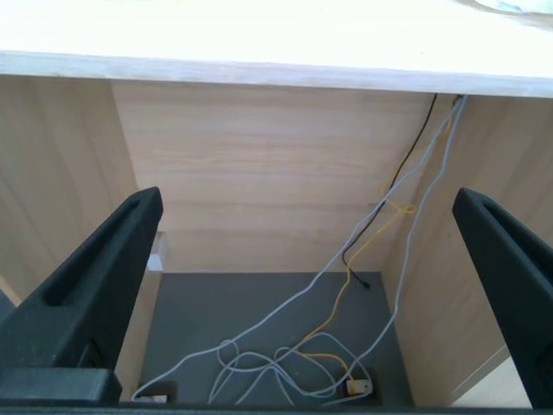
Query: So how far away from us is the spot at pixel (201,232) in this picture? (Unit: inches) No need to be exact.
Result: 43 in or so.
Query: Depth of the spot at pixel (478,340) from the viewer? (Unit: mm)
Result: The camera is 756 mm from the spot at pixel (478,340).
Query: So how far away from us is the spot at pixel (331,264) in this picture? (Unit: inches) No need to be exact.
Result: It's 48 in away.
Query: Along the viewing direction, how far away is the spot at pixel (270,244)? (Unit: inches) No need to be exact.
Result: Estimated at 45 in.
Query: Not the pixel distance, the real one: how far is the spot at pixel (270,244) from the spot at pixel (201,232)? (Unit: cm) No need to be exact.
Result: The distance is about 21 cm.
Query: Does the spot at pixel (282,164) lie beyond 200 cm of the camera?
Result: No.
